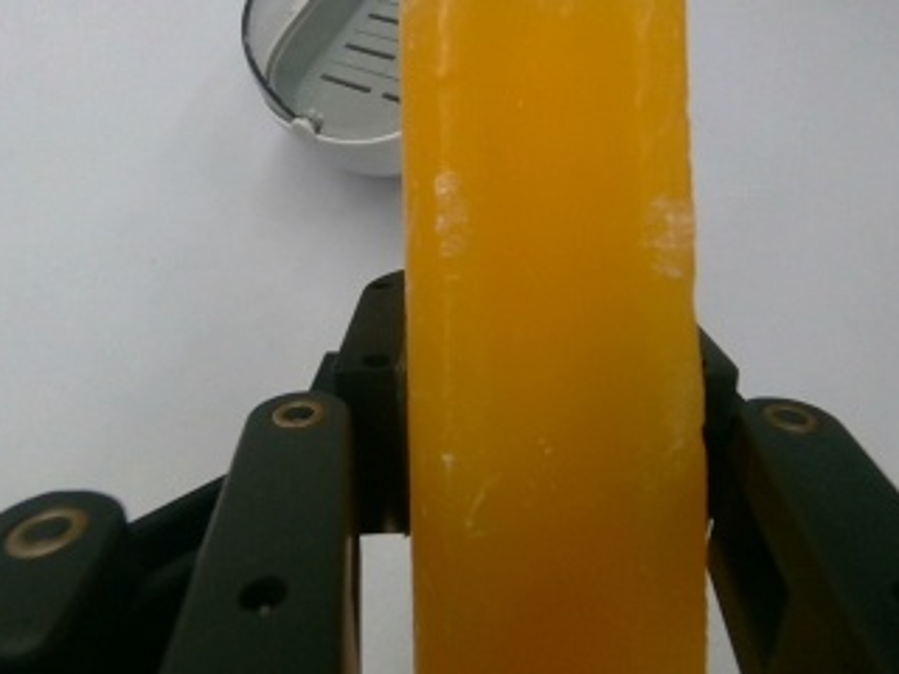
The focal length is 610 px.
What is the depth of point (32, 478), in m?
0.225
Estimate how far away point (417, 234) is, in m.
0.075
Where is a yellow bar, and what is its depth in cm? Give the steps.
Pixel: (554, 358)
Opposite edges: (407, 339), (694, 333)
Apparent size = √((694 − 407)² + (339 − 333)²) = 287 px
Actual size ≈ 3.5 cm
Depth = focal length × actual size ÷ apparent size = 610 × 3.5 ÷ 287 = 7.4 cm
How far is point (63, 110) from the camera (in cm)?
26.8
